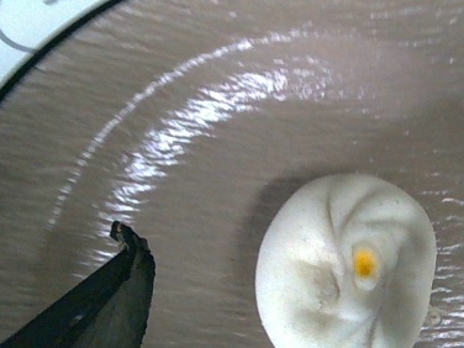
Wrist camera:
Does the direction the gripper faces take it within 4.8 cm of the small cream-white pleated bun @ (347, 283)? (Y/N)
Y
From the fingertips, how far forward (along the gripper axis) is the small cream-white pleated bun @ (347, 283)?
15 mm
